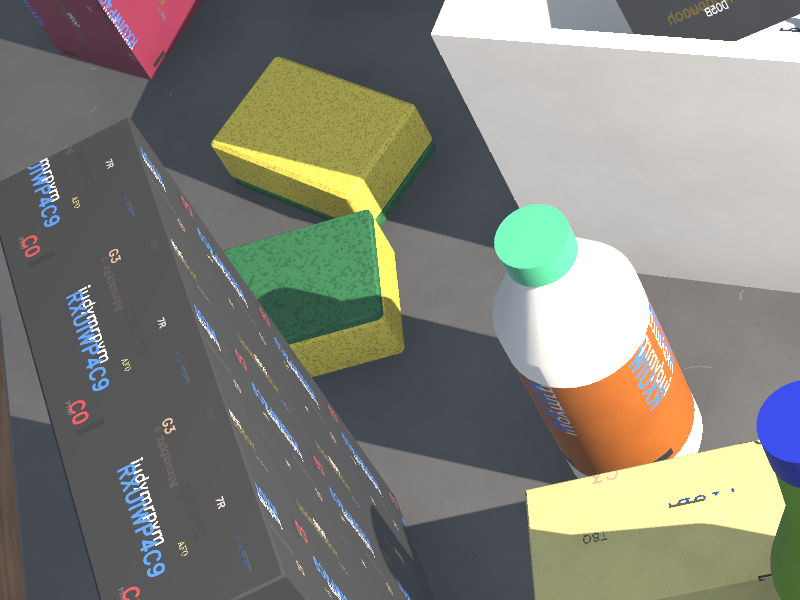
Input: Quick check: width of the sponge at <323, 143>?
Output: about 6.7 cm
Input: Along its longest axis, how long is the sponge at <323, 143>?
Output: about 9.6 cm
Input: Please give distance of the bottle at <589, 347> from the sponge at <323, 143>.
Output: about 25.8 cm
Input: Need depth of the bottle at <589, 347> from the camera.
Output: about 92.5 cm
